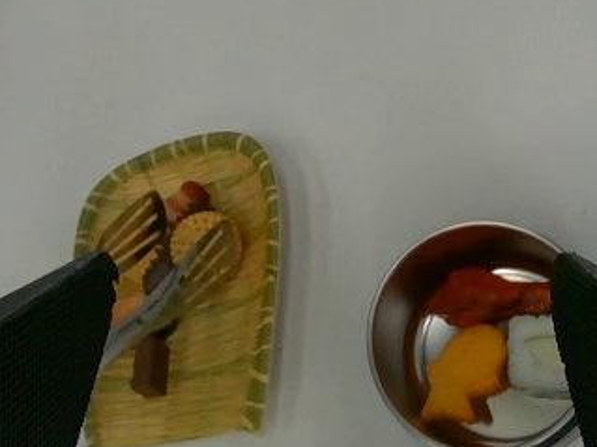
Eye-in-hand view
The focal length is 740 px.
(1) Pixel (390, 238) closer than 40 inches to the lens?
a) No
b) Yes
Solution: b) Yes
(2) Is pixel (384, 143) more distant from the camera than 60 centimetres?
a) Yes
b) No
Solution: b) No
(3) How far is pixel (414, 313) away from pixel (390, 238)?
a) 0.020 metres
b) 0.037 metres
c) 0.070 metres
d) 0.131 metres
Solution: c) 0.070 metres
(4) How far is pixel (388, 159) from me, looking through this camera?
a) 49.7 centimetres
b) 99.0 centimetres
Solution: a) 49.7 centimetres
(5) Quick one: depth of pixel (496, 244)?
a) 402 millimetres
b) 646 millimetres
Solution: a) 402 millimetres
